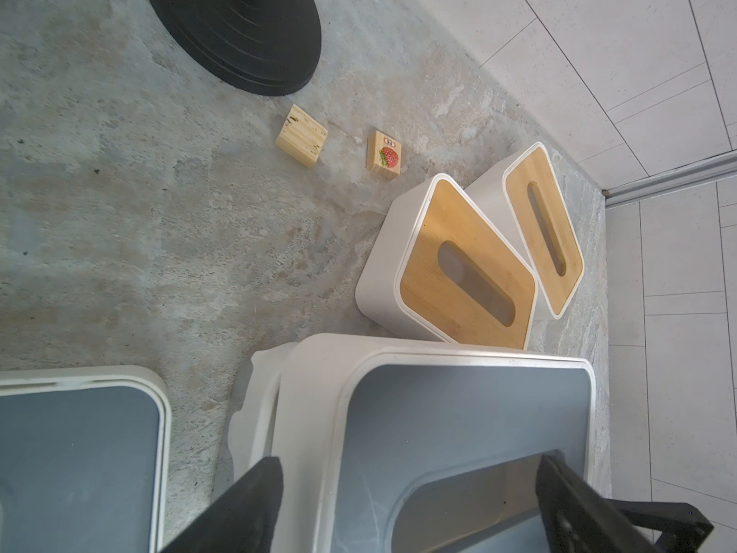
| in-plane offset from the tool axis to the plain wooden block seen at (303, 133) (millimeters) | 81 to the left and 82 up |
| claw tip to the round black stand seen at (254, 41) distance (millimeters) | 267 |
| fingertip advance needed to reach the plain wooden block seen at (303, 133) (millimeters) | 194 |
